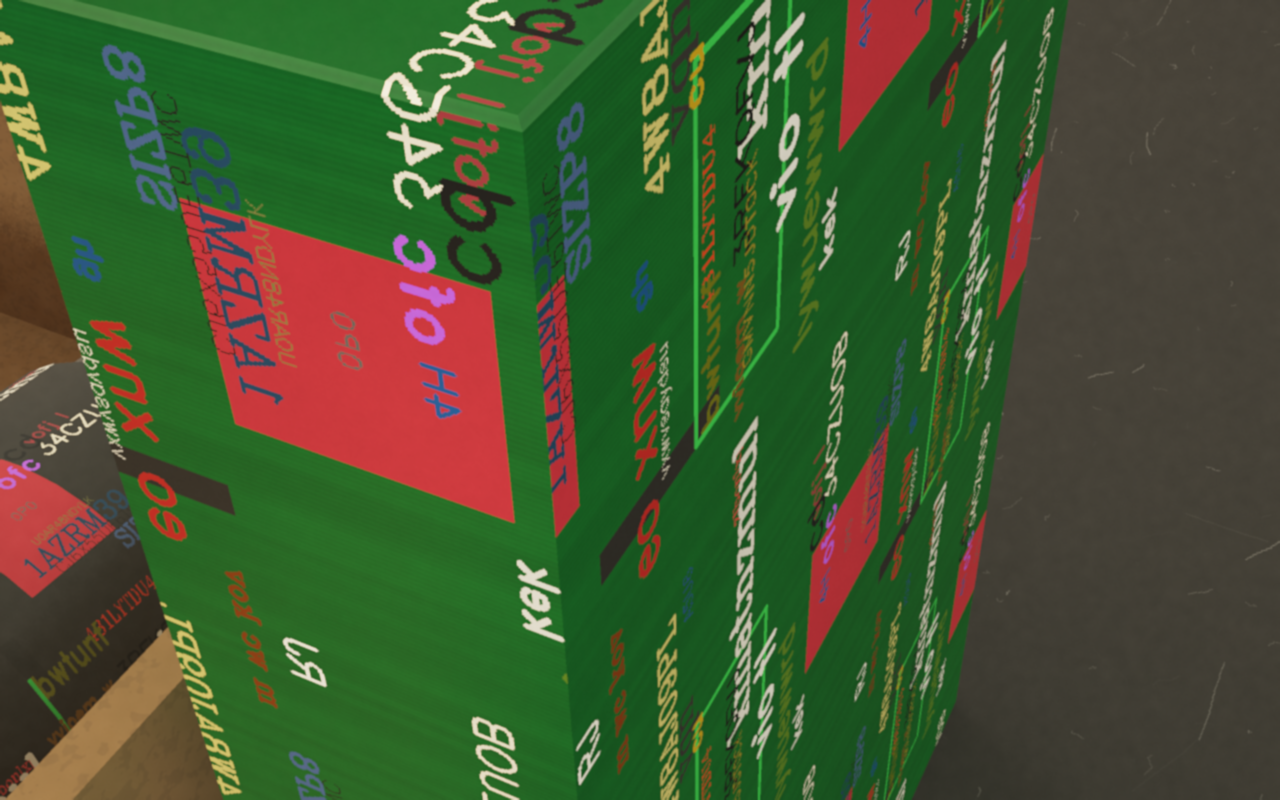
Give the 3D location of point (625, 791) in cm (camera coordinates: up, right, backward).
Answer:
(-4.5, -0.2, -19.3)

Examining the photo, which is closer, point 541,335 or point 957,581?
point 541,335

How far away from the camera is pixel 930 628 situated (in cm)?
35.7

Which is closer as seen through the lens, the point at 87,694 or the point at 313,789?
the point at 313,789

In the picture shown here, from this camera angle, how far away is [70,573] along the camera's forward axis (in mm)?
285

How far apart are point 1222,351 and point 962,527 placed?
20.8cm

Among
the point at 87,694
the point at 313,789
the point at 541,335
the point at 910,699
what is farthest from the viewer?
the point at 910,699

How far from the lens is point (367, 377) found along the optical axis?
150 mm

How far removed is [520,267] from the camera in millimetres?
132

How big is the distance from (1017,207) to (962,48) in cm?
7.8

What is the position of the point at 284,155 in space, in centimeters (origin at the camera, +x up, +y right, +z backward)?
(2.0, -2.9, -13.7)

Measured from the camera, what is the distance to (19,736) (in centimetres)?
26.7

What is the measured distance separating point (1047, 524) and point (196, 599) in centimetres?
32.8

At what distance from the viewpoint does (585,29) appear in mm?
133

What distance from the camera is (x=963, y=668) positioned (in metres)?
0.44

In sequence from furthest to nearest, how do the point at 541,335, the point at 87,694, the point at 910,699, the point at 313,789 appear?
1. the point at 910,699
2. the point at 87,694
3. the point at 313,789
4. the point at 541,335

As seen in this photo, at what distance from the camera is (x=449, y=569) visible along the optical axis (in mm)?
163

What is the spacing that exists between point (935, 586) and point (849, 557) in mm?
88

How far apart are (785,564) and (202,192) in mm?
110

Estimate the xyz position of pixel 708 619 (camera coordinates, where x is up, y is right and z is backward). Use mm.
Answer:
(-26, 8, -204)

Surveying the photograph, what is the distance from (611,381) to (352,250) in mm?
27

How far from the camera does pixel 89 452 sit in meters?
0.30
